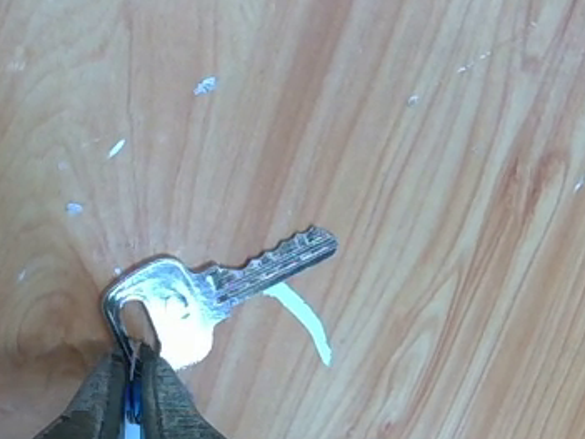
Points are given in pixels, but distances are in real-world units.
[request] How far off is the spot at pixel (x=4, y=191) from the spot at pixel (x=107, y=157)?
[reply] Around 2.1 centimetres
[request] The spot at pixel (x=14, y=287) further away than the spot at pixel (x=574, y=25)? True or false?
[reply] False
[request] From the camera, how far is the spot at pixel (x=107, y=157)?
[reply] Around 13.7 centimetres
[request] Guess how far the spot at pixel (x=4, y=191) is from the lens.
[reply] Around 12.9 centimetres
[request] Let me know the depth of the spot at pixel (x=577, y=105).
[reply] Around 18.5 centimetres
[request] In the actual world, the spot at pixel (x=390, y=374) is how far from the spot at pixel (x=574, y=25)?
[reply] Around 8.8 centimetres
